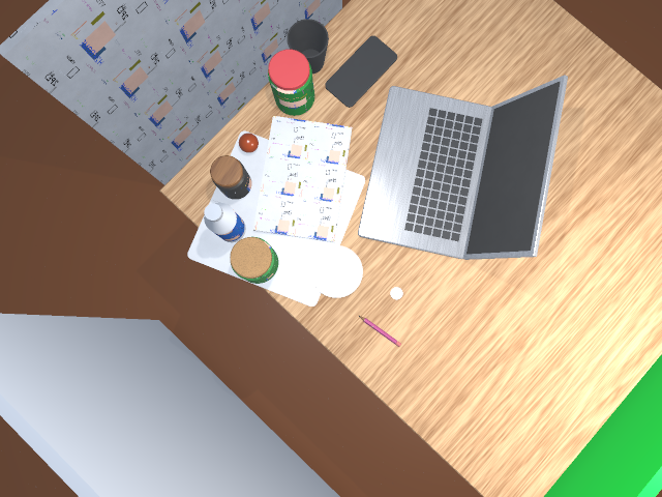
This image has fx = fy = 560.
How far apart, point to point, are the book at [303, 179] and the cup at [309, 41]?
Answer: 29cm
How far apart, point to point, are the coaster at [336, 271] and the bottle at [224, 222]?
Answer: 25cm
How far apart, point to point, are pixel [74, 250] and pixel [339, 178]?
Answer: 122cm
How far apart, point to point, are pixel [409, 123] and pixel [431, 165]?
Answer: 10cm
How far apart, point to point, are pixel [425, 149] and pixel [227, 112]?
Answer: 97cm
